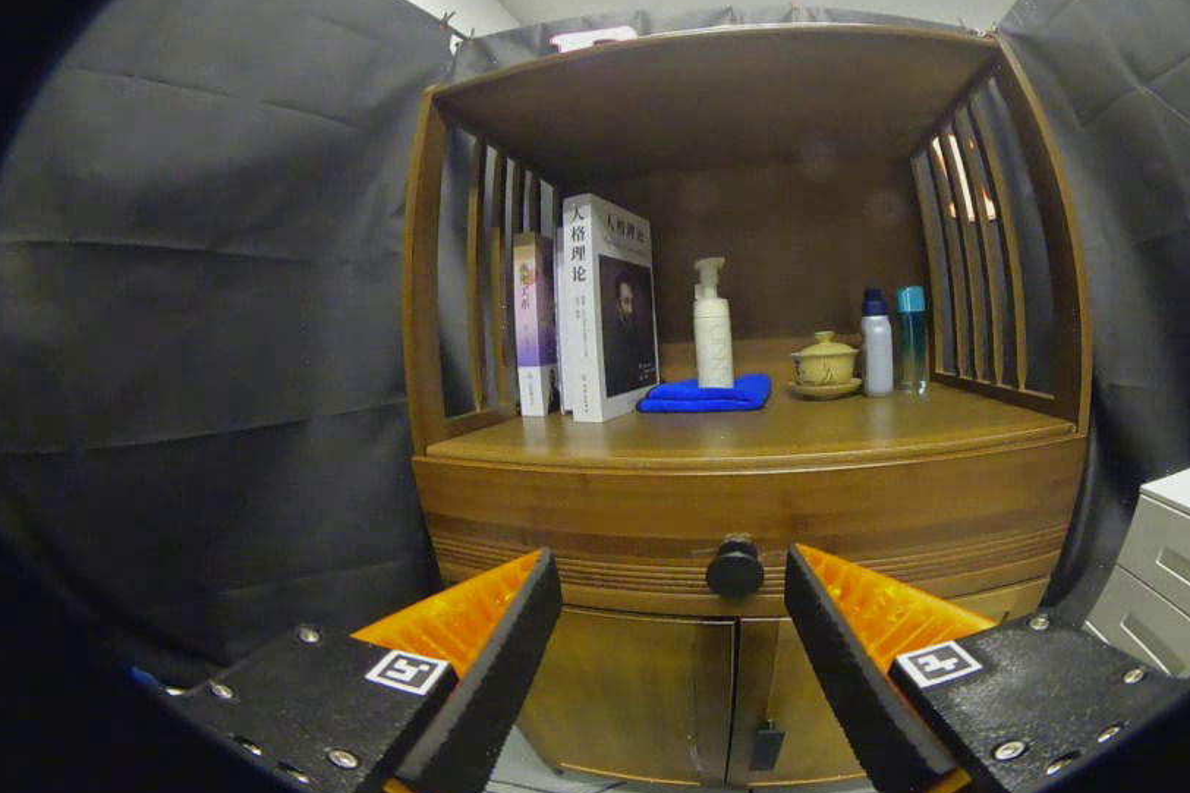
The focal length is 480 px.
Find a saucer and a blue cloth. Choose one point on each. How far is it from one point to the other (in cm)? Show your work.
Saucer: pixel (843, 389), depth ≈ 48.8 cm
Blue cloth: pixel (680, 396), depth ≈ 50.7 cm
Offset in the image plane ≈ 17.5 cm
Depth offset = 50.7 - 48.8 = 1.9 cm
Total distance = sqrt(offset in the image plane^2 + depth offset^2) = sqrt(17.5^2 + 1.9^2) = 17.6 cm
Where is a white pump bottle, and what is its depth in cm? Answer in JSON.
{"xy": [712, 308], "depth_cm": 53.5}
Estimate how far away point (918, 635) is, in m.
0.08
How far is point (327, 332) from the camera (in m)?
0.77
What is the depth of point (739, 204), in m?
0.63
